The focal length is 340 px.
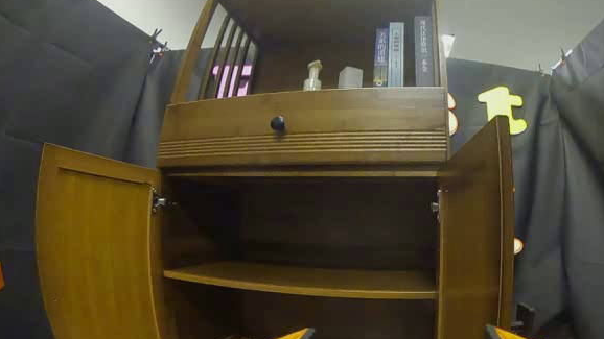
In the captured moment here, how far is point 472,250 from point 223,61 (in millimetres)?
849

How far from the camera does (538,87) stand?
4.176 feet

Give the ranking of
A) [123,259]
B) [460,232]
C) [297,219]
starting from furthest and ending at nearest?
[297,219], [123,259], [460,232]

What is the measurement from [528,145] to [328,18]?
100.3 cm

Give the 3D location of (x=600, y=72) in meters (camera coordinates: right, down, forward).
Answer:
(1.004, -0.433, 0.795)

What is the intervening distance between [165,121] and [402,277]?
0.601m

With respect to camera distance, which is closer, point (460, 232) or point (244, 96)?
point (460, 232)

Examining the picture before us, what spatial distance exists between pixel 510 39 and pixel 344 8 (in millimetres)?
1240

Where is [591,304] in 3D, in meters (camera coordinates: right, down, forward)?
(0.895, 0.497, 0.694)

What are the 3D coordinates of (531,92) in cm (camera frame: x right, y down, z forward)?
(103.8, -44.4, 127.1)

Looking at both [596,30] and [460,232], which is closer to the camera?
[460,232]

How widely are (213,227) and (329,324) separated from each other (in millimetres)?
460

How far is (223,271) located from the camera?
656 mm

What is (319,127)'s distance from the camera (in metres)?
0.563

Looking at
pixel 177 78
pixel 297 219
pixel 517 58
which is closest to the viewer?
pixel 177 78

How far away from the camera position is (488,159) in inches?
9.50

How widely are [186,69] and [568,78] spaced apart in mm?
1409

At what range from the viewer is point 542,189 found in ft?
3.616

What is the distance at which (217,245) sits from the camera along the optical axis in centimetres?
83.9

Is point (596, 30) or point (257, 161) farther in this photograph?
point (596, 30)

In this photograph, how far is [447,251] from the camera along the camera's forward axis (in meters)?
0.403

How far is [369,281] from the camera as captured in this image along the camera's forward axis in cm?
58.7

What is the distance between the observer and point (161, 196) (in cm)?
63.4
